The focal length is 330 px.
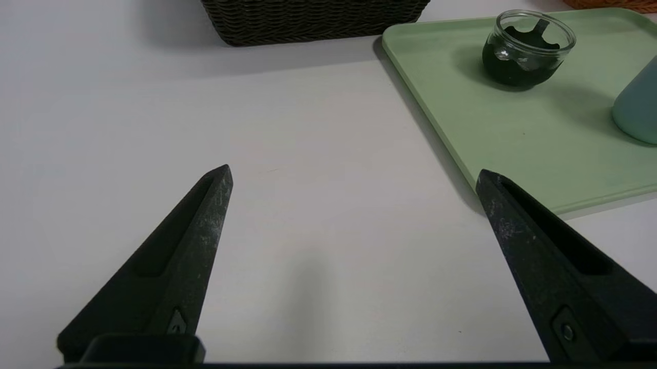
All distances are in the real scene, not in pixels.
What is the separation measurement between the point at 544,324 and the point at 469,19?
0.417m

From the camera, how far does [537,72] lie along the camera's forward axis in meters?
0.320

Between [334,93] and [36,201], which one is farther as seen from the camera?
[334,93]

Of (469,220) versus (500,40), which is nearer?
(469,220)

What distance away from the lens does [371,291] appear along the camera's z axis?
0.214m

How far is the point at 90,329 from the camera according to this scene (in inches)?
2.43

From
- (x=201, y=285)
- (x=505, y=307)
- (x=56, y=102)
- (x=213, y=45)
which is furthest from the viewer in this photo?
(x=213, y=45)

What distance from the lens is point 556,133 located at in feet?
1.017

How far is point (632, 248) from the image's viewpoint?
24.4cm

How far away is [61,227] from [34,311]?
5.7 cm

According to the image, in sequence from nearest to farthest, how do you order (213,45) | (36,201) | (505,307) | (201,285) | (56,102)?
(201,285)
(505,307)
(36,201)
(56,102)
(213,45)

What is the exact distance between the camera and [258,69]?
0.342 meters

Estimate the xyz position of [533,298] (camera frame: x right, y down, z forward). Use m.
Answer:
(0.056, 0.031, 0.090)

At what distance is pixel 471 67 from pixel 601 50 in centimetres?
18.6

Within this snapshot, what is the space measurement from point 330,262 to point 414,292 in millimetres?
59

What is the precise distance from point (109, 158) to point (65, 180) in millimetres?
33

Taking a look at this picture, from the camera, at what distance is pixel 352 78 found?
1.127 ft

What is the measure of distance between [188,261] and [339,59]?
32.6 centimetres

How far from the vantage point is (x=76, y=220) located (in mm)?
231

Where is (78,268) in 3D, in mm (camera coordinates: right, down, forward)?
(-161, 53, 211)

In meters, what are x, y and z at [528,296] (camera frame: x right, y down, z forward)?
(0.057, 0.031, 0.093)

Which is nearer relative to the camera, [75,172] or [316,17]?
[75,172]

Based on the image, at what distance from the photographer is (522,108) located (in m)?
0.328
